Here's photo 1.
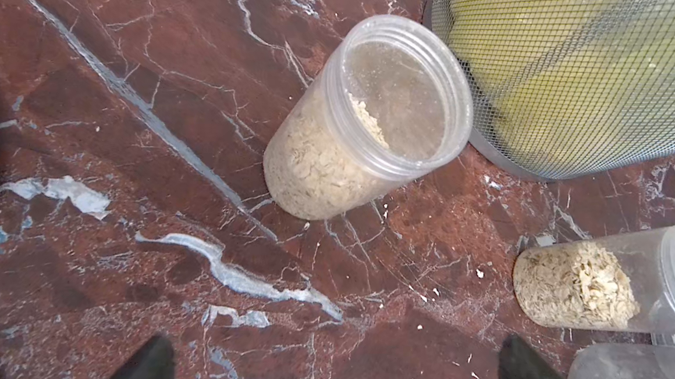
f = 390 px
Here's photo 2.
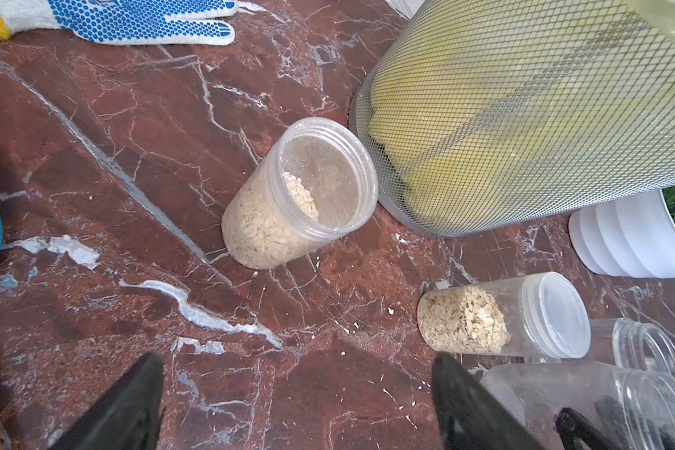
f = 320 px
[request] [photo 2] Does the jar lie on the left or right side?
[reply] right
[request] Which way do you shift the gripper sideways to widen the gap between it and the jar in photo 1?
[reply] left
